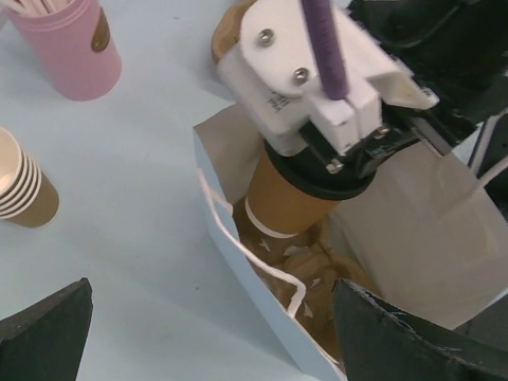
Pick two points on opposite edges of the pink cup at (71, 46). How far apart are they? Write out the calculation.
True size: about 9.4 cm
Edge pixels: (38, 59), (109, 33)
Size in the image = sqrt((109 - 38)^2 + (59 - 33)^2) = 76 px
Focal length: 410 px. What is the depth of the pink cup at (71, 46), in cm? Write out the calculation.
Depth = focal length * true size / size in the image = 410 * 9.4 / 76 = 50.7 cm
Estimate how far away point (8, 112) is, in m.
0.591
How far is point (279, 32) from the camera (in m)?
0.143
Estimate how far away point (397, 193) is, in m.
0.344
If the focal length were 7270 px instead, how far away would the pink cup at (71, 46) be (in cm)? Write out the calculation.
Depth = focal length * true size / size in the image = 7270 * 9.4 / 76 = 899.2 cm
